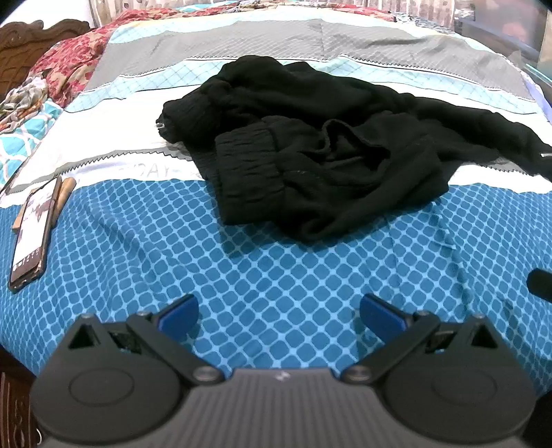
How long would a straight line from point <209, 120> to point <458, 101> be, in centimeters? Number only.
49.3
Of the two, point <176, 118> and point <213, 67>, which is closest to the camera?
point <176, 118>
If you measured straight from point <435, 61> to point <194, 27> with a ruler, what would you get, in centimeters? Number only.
67.9
